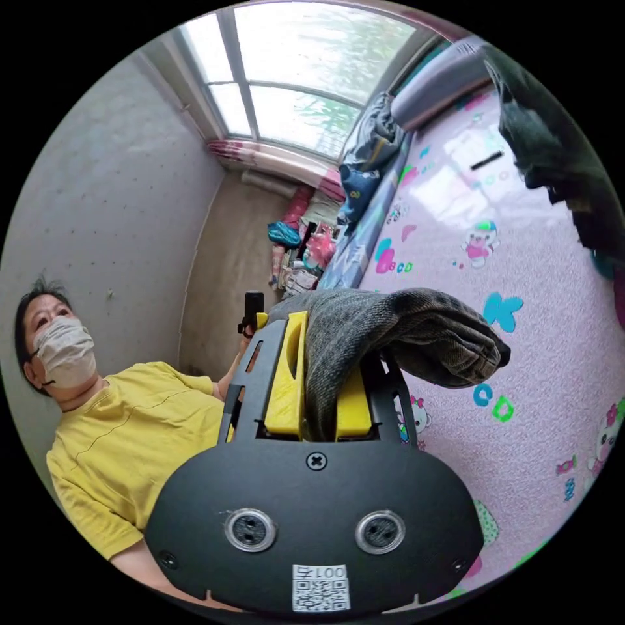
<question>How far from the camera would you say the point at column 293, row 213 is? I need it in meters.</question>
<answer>2.568</answer>
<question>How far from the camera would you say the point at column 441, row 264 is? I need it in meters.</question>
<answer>0.450</answer>
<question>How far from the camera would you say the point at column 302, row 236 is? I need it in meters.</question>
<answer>2.536</answer>
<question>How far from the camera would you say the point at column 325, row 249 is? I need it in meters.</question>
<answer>1.734</answer>
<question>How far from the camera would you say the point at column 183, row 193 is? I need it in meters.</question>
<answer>1.930</answer>
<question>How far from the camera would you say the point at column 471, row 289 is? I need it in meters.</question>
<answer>0.336</answer>
